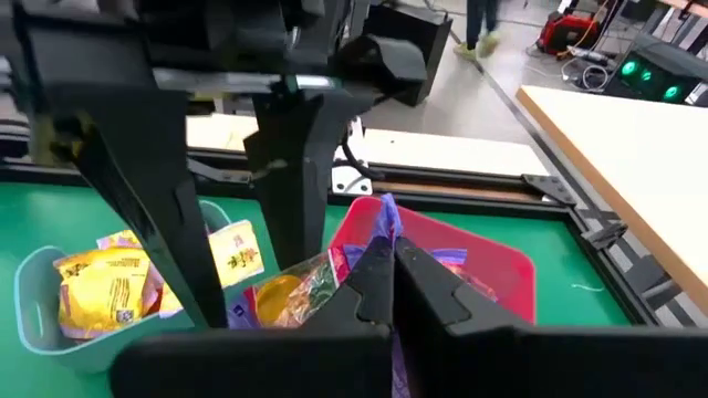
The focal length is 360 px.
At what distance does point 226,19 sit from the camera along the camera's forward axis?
10.0 centimetres

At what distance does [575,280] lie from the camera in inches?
16.83

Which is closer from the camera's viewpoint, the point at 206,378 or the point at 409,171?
the point at 206,378

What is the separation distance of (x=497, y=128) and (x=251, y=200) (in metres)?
2.207

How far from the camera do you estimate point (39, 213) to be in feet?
1.338

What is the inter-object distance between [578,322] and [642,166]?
1.573 feet

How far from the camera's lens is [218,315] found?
110 mm

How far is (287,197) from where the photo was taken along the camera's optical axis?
0.448 ft

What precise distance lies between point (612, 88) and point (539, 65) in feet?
2.467

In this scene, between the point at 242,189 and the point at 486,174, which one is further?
the point at 486,174

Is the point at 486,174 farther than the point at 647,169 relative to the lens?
No

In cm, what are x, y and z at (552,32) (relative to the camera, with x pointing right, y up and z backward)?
(192.4, 158.5, -344.5)

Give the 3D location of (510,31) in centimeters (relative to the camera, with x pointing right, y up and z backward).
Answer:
(181.2, 190.4, -411.7)

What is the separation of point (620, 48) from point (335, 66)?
4170mm

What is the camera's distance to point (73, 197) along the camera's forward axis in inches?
16.99

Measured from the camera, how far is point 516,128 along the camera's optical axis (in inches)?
93.91

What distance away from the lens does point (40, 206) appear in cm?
41.6

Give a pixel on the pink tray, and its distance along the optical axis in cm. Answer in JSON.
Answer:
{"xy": [487, 260], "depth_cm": 37.1}
